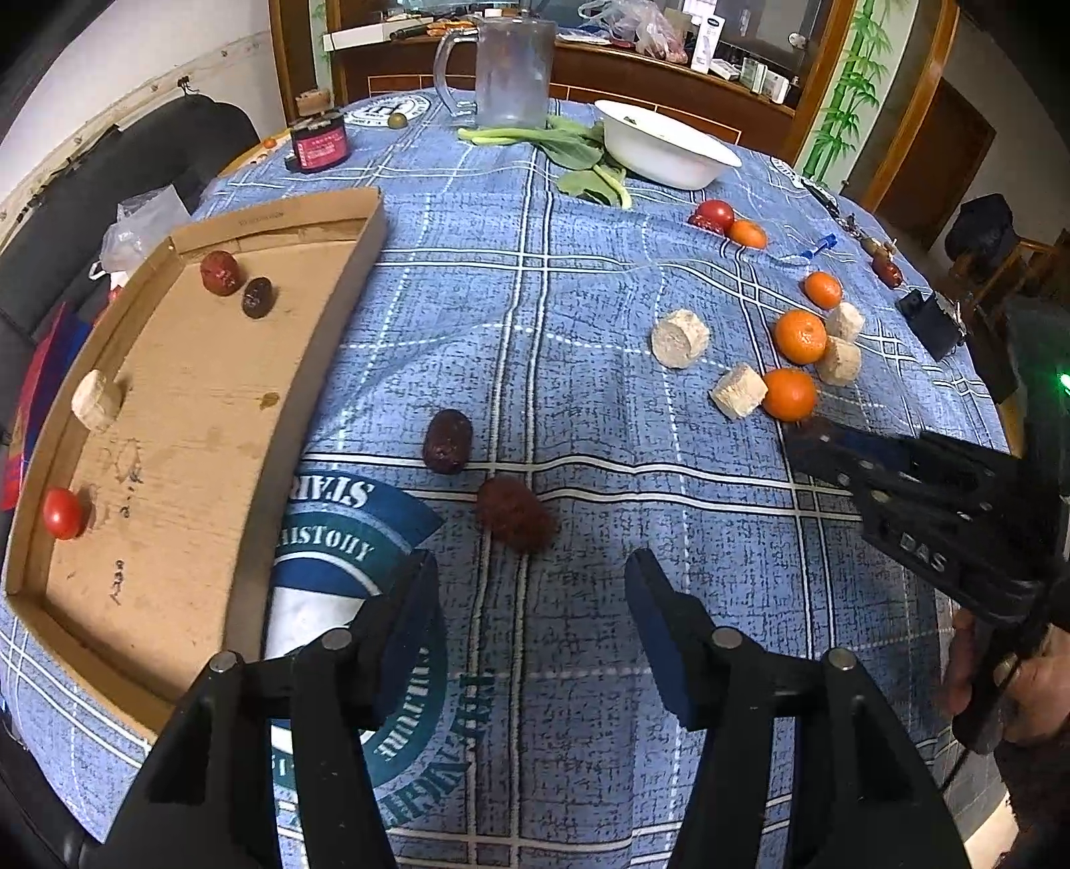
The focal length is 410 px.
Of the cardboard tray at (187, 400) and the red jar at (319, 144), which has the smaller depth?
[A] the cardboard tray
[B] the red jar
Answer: A
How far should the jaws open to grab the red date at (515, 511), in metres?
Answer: 0.022 metres.
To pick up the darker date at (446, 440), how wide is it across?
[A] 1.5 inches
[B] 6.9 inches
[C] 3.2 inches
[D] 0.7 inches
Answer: D
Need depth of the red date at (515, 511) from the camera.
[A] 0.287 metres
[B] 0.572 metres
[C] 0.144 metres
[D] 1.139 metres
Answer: C
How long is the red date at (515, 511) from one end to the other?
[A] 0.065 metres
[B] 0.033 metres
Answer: B
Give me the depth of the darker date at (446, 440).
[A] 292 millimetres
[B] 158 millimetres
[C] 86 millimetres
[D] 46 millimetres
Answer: B
